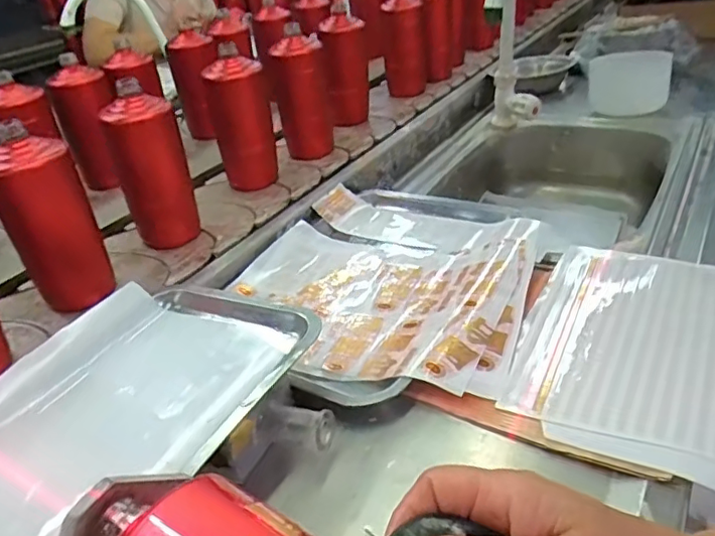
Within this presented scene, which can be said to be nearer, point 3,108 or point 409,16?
point 3,108

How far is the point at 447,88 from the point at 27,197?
0.822m

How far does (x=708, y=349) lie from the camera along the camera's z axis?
0.469 m

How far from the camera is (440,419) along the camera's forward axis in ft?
1.490

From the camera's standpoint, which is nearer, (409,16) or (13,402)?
(13,402)

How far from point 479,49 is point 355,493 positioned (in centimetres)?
119.7

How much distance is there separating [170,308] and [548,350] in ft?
1.137

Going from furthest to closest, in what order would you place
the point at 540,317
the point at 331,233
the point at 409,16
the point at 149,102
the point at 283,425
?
the point at 409,16 > the point at 331,233 > the point at 149,102 > the point at 540,317 > the point at 283,425

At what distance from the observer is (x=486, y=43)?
1.350 m

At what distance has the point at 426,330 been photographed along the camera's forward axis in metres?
0.525

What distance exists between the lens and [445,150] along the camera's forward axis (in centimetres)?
98.4

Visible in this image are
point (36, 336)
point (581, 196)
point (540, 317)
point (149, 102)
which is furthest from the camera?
point (581, 196)

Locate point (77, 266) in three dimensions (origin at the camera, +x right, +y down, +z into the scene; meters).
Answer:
(-0.296, -0.002, 0.614)

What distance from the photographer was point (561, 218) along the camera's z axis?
3.018ft

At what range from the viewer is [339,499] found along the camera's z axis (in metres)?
0.417

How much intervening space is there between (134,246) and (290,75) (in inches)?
12.73

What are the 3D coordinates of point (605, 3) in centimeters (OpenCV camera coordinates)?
(75.8, -80.8, 177.6)

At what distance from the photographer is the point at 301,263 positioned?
0.690 metres

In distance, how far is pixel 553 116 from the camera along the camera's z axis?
3.355 ft

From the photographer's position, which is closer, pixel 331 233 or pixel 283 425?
pixel 283 425

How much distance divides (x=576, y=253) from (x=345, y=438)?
1.081ft

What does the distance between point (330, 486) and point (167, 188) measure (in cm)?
41.9

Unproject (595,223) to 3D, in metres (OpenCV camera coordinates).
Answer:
(0.373, -0.070, 0.911)
